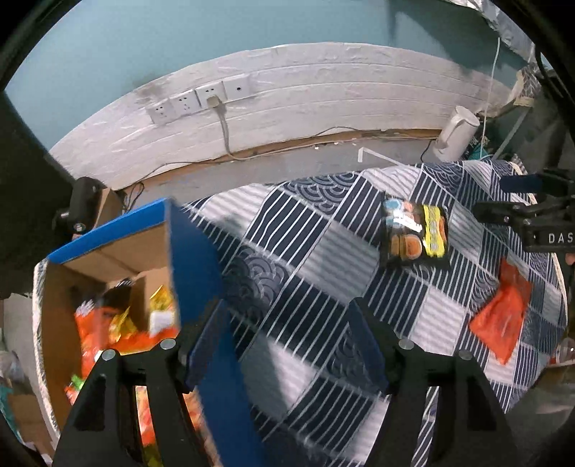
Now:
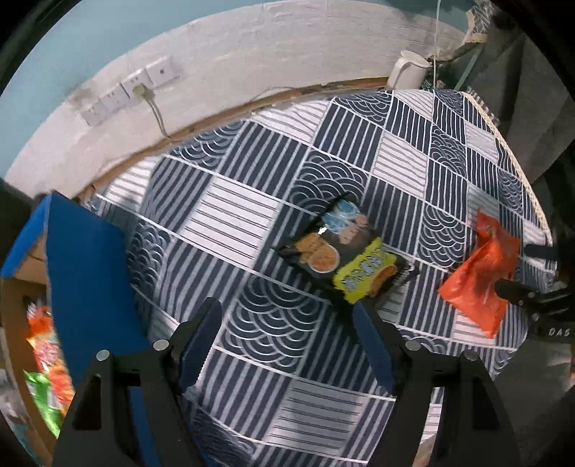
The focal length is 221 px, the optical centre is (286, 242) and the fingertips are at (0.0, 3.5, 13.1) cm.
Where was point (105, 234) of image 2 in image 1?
[207, 251]
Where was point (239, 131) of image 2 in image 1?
[353, 184]
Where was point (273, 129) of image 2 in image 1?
[378, 188]
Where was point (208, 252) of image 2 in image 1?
[322, 292]
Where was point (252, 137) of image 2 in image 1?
[363, 192]
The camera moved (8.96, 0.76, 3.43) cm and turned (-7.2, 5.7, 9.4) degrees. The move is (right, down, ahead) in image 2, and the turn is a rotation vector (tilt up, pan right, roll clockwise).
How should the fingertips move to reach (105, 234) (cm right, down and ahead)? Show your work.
In image 1: (207, 251)
Lens distortion: too large to triangulate
Depth ≈ 17.2 cm
Right of the camera ≈ -18.8 cm
Down from the camera ≈ -0.8 cm
Offset = (right, down, depth) - fingertips = (-18.8, -0.8, 17.2) - (0.0, 3.5, 13.1) = (-18.8, -4.3, 4.1) cm
Between the fingers? no
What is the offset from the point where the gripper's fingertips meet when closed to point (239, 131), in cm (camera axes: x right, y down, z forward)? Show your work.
In image 1: (353, 184)
Lens distortion: too large to triangulate
Depth ≈ 21.3 cm
Right of the camera ≈ -5.0 cm
Down from the camera ≈ -12.0 cm
Offset = (right, down, depth) - fingertips = (-5.0, -12.0, 21.3) - (0.0, 3.5, 13.1) = (-5.0, -15.5, 8.2) cm
Between the fingers? no
